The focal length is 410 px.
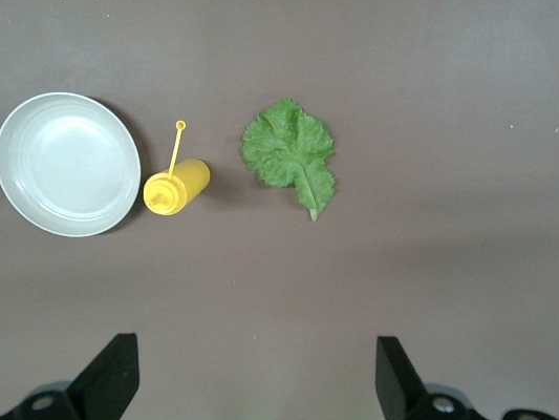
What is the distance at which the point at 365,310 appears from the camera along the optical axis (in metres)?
0.629

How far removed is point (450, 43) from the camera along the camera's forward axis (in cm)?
53.1

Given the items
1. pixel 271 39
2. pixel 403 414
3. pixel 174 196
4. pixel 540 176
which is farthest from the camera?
pixel 540 176

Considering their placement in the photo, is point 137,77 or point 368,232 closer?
point 137,77

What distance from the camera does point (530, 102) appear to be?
548 mm

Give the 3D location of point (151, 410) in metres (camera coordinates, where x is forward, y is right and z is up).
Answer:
(0.680, -0.211, -0.330)

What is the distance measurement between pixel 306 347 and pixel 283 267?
0.458ft

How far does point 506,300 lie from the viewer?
0.621 meters

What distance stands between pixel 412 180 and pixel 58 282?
55.4 centimetres

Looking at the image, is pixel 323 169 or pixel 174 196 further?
pixel 323 169

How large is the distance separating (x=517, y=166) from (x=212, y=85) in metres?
0.447

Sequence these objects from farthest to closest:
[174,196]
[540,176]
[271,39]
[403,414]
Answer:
[540,176]
[271,39]
[174,196]
[403,414]

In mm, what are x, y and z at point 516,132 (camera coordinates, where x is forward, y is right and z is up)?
(558, 334, 109)

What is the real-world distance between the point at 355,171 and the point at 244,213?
17.0cm

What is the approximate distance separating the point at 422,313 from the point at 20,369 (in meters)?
0.647

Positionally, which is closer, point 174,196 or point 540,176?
point 174,196

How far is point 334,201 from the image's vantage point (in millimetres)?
588

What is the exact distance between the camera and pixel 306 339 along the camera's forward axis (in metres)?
0.643

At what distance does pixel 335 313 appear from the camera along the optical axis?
2.071 ft

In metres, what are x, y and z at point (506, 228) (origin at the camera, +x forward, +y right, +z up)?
(0.593, 0.336, -0.027)

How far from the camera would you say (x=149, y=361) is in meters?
0.658

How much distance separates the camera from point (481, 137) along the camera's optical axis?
1.840 ft

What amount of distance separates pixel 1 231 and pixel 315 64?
1.702ft
